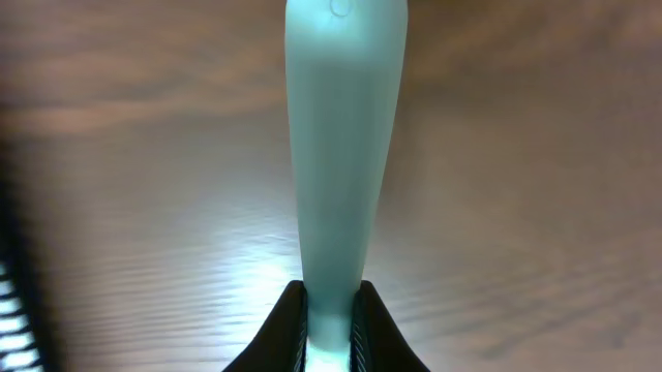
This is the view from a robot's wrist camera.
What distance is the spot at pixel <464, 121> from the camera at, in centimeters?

Around 18.7 centimeters.

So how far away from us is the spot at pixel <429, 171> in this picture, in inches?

Around 7.6 inches.

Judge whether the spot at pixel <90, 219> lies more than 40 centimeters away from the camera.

No.

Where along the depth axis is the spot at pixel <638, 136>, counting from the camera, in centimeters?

Around 18.3 centimeters.

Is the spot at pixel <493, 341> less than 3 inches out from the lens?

No.

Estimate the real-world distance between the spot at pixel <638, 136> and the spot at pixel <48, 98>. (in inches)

Around 13.5 inches.

